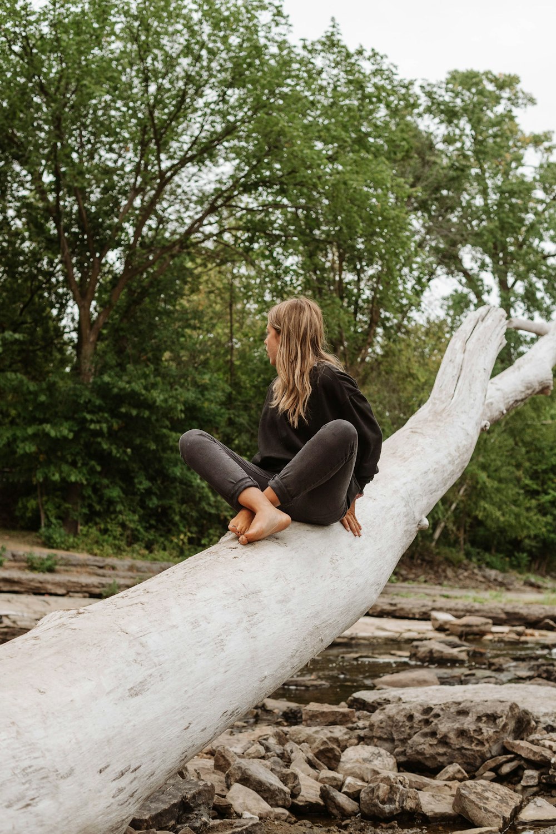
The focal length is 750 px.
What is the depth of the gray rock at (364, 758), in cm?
454.3
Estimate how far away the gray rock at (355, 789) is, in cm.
397.7
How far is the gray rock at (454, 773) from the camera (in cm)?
440.6
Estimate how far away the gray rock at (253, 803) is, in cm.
360.7
